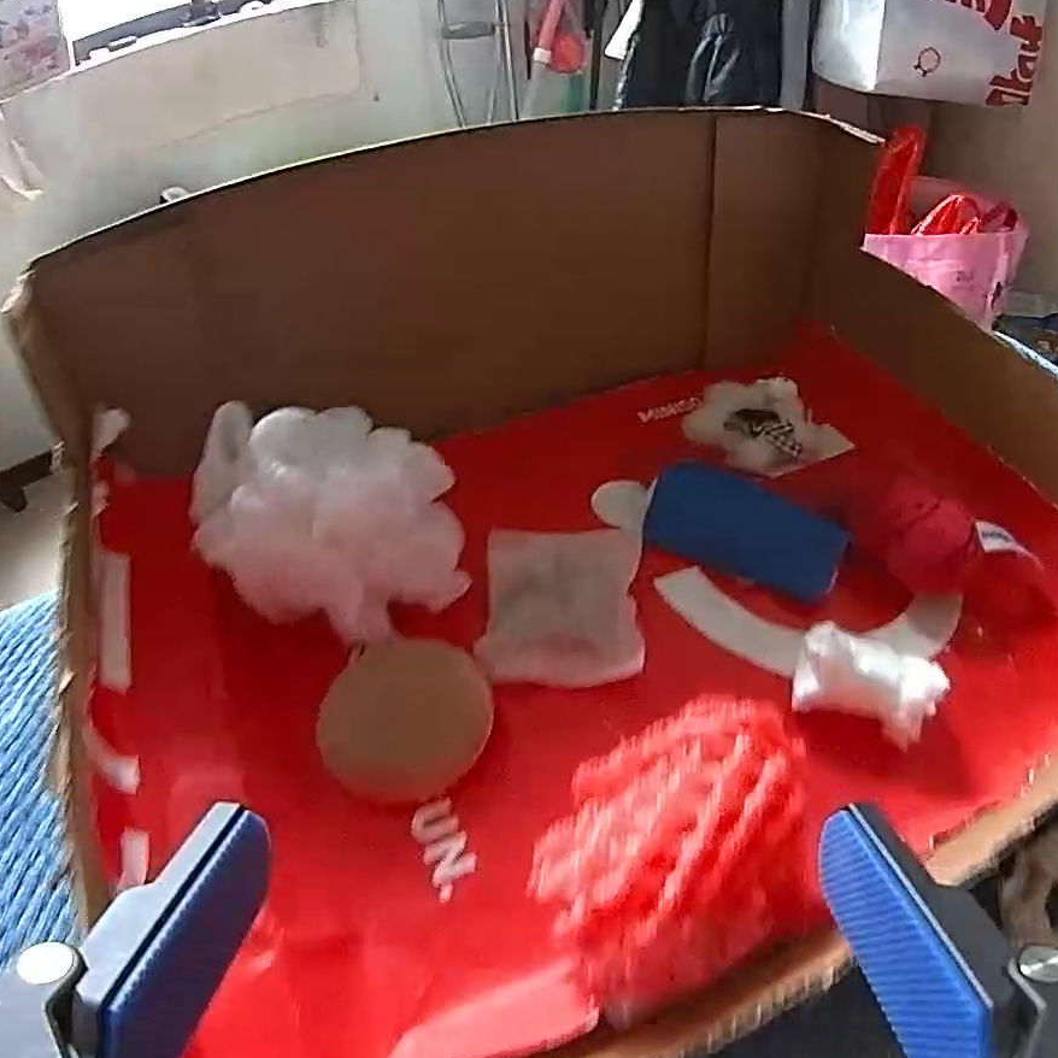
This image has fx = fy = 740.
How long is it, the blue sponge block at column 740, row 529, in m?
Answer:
Somewhere around 0.077 m.
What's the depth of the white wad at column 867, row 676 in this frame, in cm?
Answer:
That's 21.3 cm.
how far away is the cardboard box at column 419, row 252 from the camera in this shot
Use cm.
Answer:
About 26.0 cm from the camera.
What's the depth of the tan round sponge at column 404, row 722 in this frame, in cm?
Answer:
22.3 cm or so.
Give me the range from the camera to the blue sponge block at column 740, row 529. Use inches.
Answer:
I'd estimate 10.7 in.
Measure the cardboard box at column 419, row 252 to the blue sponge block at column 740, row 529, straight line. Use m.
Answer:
0.163 m
